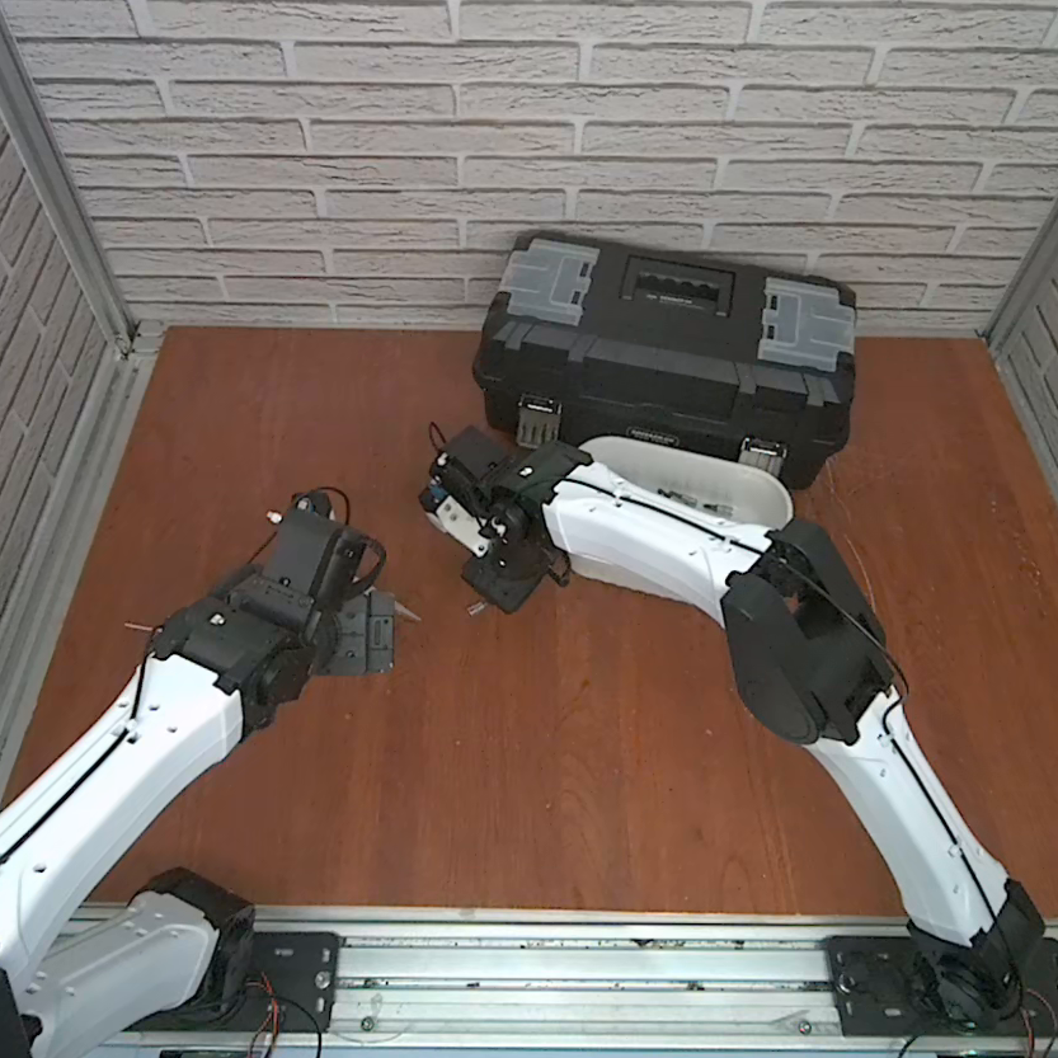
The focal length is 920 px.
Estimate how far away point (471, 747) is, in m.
0.88
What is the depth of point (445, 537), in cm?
91.1
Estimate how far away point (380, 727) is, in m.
0.90
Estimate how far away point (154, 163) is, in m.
1.07
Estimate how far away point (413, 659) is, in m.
0.95
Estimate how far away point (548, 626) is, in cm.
96.2
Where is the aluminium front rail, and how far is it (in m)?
(102, 979), 0.534 m
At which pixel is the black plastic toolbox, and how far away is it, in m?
(583, 339), 0.978 m
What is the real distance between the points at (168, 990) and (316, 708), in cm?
31.8
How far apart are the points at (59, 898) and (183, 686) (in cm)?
12.5
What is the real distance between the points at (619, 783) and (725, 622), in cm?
35.3
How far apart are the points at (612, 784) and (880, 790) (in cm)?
30.4
